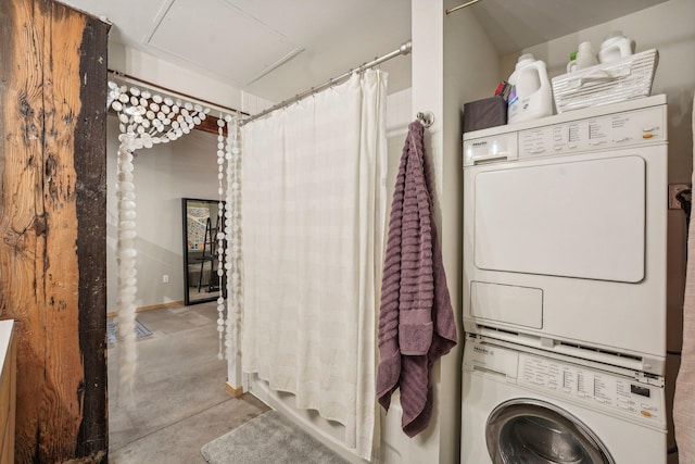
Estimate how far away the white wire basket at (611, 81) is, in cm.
101.6
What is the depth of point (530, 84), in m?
1.217
